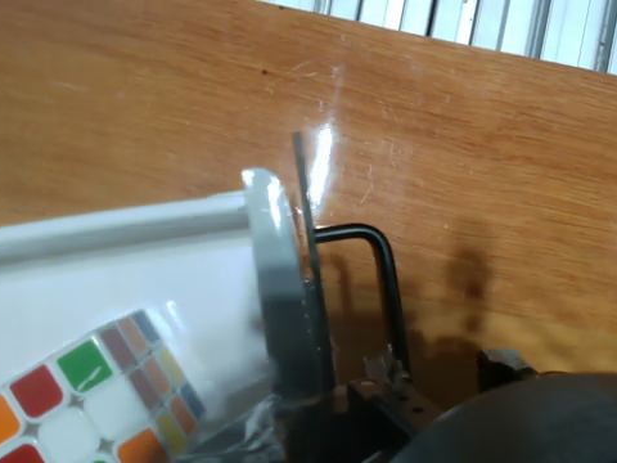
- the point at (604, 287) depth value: 370 millimeters
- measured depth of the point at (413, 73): 368 millimeters
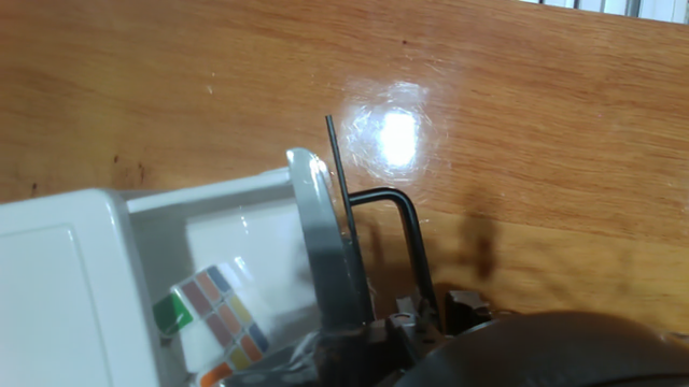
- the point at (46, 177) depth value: 371 millimeters
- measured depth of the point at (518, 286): 370 millimeters
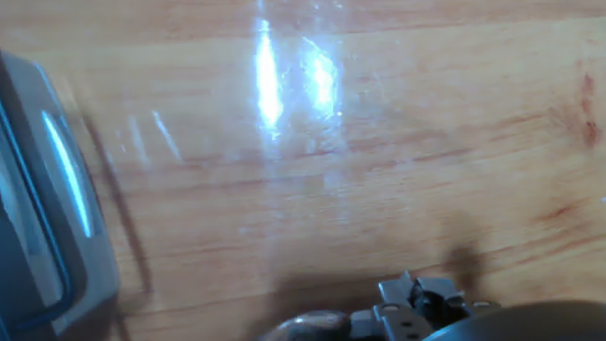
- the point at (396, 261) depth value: 406 millimeters
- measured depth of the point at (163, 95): 395 millimeters
